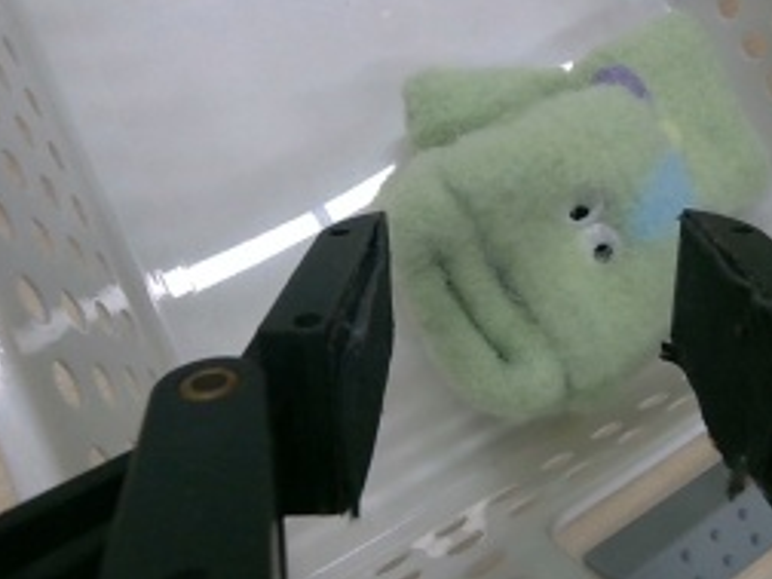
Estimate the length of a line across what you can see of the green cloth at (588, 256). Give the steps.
Actual span ≈ 7.7 cm
Opposite edges: (545, 69), (617, 383)
Span in pixels = √((617 - 545)² + (383 - 69)²) = 322 px
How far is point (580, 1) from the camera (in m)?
0.227
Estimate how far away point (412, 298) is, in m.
0.142
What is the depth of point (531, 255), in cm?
14.1
